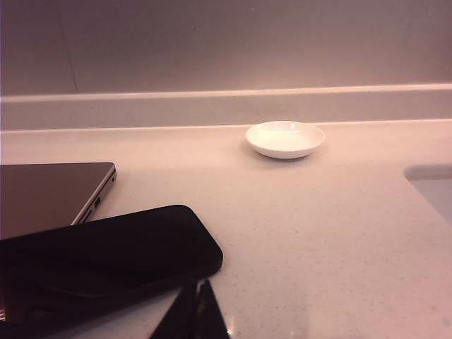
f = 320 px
If the phone were pushed directly away from the centre of the photo, which way would it move in the image, left or right?
Left.
Rotate the picture 90 degrees anticlockwise: which edge, bottom or top, is the phone now closer to?
Bottom.
To centre the laptop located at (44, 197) by trimming the frame, which side should I trim, left or right?
Right.
Does the laptop appear somewhere other than right of the photo's centre?
Yes.
